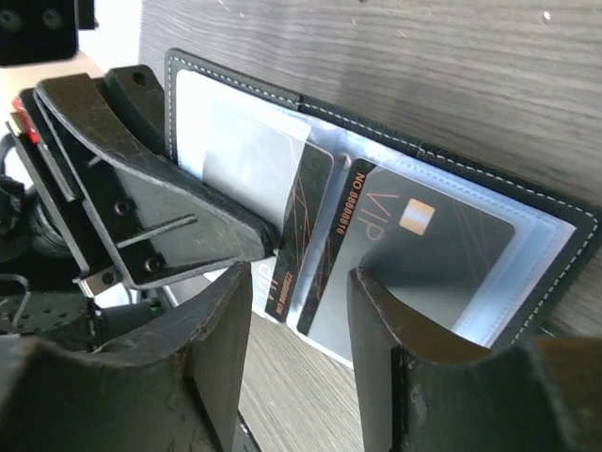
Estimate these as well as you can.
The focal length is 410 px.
How much extra distance from the camera does the spot at pixel (38, 230) have compared with the spot at pixel (3, 35)? by 2.2 inches
depth of the spot at pixel (555, 239) Estimated at 4.4 inches.
How far is the spot at pixel (486, 300) from me, looking through this camera? Roughly 5.0 inches from the viewpoint.
please estimate depth for the spot at pixel (265, 396) Maybe 11.5 inches.
